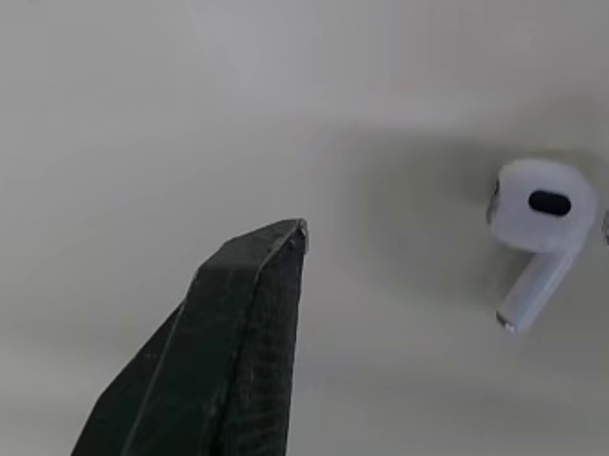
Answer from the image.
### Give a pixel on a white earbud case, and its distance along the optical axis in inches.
Not in this picture

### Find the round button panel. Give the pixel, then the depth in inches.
Not in frame

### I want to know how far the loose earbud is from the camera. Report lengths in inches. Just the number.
4.3

